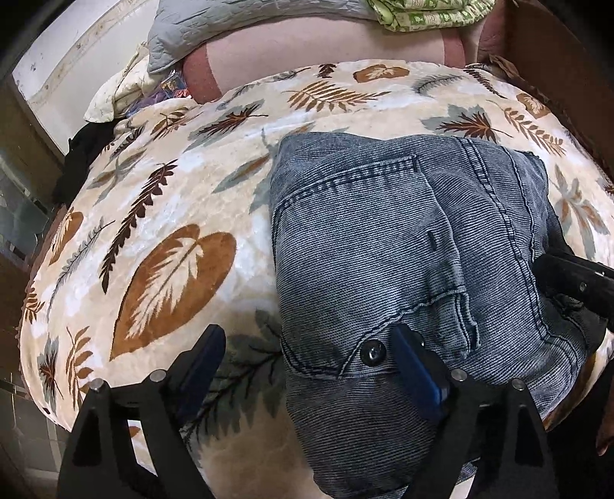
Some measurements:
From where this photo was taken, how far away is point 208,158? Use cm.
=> 28.1 centimetres
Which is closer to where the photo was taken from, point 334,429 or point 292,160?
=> point 334,429
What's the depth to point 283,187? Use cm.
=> 14.6 centimetres
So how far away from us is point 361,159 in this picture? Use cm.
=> 13.0 centimetres
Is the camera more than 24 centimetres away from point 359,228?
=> no
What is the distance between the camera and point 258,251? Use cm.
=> 18.5 centimetres
